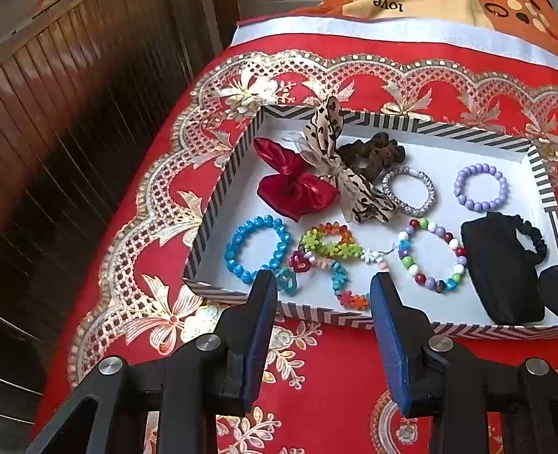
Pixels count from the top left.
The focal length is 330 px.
[INFO] nearer the camera, the spot at 279,384 or the spot at 94,111: spot at 279,384
[INFO] camera range to the spot at 117,26 (inches): 16.6
[INFO] the spot at 203,258 distance to camera (inches): 11.0
[INFO] the spot at 543,311 camera depth (inches): 7.9
[INFO] camera depth of the spot at 361,191 (inches): 11.6
[INFO] depth at the spot at 449,0 (inches): 16.1
[INFO] dist the spot at 94,111 to the spot at 361,191 (inches): 16.3
[INFO] the spot at 543,311 ↔ the spot at 279,384 distance (inches): 8.7
